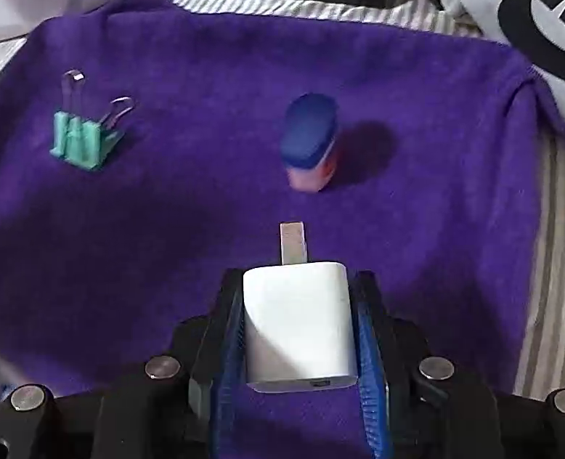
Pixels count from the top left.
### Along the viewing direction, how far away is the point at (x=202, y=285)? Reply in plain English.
I'd estimate 19.3 centimeters.

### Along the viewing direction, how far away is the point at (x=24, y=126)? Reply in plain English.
I'd estimate 26.5 centimeters.

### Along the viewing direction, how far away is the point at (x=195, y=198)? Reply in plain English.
I'd estimate 21.4 centimeters.

